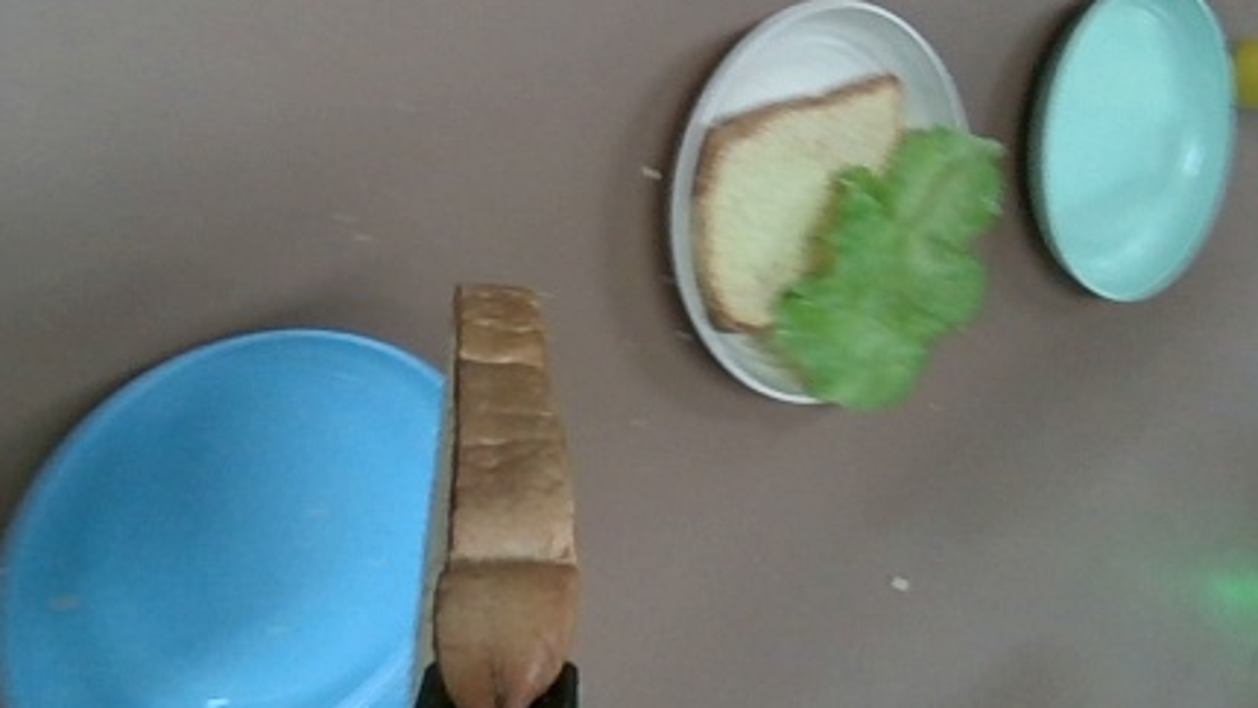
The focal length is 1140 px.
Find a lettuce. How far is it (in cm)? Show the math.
Pixel: (893, 285)
Opposite edges: (831, 399), (962, 131)
Apparent size = sqrt((962 - 831)^2 + (399 - 131)^2) = 298 px
Physical size: about 15.7 cm
Distance = focal length * physical size / apparent size = 1140 * 15.7 / 298 = 60.1 cm
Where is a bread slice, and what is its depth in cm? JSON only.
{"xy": [770, 168], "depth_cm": 53.4}
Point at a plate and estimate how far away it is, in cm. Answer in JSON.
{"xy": [203, 601], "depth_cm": 43.5}
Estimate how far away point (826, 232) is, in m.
0.559
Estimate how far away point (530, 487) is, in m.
0.163
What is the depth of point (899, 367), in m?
0.581
